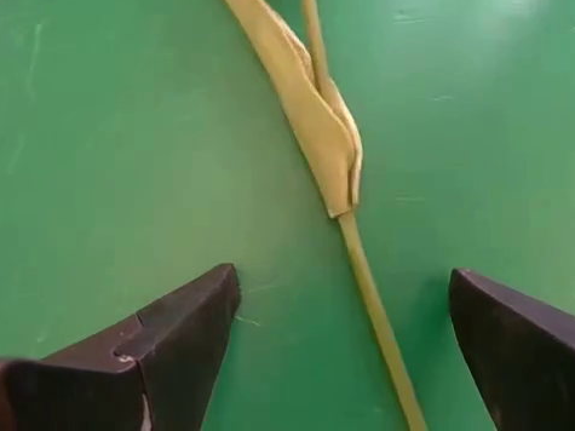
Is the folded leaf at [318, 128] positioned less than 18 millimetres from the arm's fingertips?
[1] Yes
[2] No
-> 2
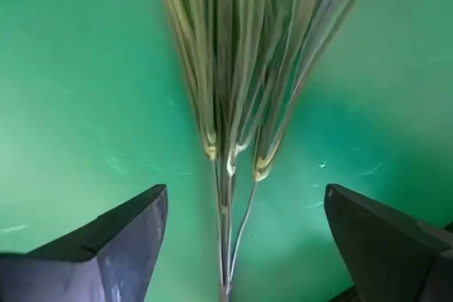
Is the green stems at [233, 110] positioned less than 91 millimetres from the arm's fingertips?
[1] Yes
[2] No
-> 1
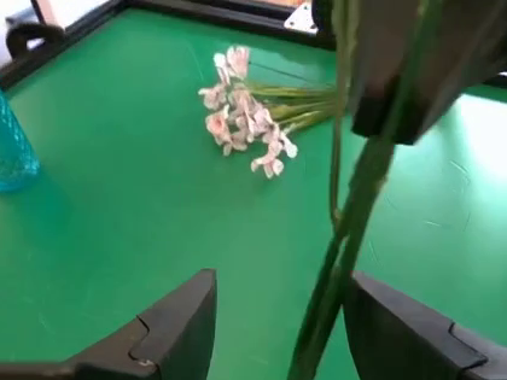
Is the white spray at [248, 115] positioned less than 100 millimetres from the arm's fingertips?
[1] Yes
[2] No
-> 2
